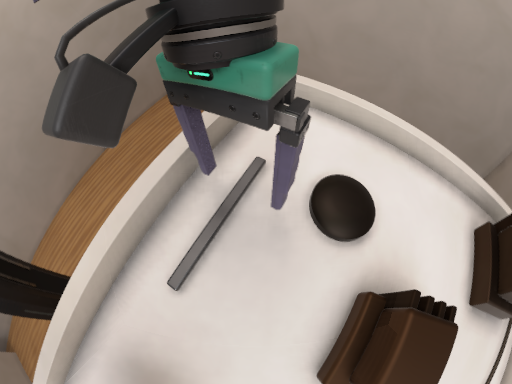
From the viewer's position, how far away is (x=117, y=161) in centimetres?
123.6

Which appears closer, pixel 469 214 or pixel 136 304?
pixel 136 304

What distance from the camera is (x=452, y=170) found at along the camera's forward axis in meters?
0.235

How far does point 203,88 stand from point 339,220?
190 millimetres

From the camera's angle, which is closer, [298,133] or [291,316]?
[298,133]

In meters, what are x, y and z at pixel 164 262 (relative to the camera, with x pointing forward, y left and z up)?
(0.201, 0.107, -0.082)

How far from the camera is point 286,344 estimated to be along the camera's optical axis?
0.519 ft

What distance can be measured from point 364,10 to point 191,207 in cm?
121.1

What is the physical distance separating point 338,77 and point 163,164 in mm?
1239

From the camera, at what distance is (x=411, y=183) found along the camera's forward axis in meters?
0.253

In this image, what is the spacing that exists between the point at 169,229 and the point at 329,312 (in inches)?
8.24

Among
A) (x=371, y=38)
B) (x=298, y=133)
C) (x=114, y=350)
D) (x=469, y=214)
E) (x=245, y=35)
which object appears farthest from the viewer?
(x=371, y=38)

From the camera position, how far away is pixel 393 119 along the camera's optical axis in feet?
0.866

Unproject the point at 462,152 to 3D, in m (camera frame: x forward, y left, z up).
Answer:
(0.787, -1.423, 0.272)

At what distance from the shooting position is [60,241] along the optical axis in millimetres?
900

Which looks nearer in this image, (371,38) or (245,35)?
(245,35)

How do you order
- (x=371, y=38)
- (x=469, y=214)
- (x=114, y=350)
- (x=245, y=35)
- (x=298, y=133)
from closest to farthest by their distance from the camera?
1. (x=245, y=35)
2. (x=298, y=133)
3. (x=114, y=350)
4. (x=469, y=214)
5. (x=371, y=38)

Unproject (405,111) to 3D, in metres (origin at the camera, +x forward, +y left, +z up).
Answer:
(0.914, -0.948, 0.511)

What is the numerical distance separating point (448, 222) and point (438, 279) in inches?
4.20

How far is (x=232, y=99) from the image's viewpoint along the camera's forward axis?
0.095 m

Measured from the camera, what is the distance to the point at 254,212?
0.233 meters

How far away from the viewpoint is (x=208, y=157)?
20.6cm

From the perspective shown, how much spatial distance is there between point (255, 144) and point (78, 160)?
1.632m
